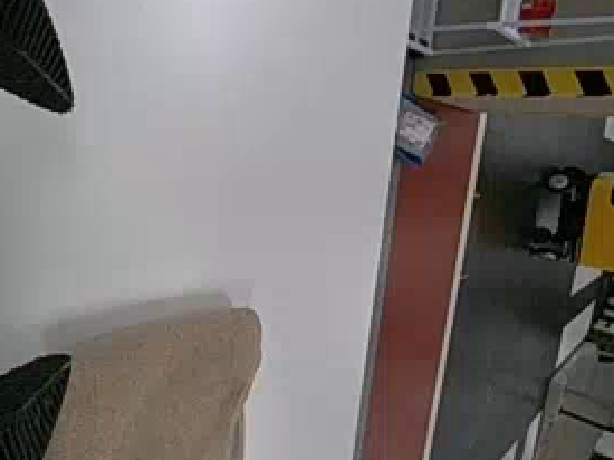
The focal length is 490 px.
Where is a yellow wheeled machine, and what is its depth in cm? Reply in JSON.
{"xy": [597, 208], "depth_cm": 369.4}
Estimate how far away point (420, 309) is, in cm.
264.7
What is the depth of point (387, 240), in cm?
223.3
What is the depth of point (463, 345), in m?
3.234
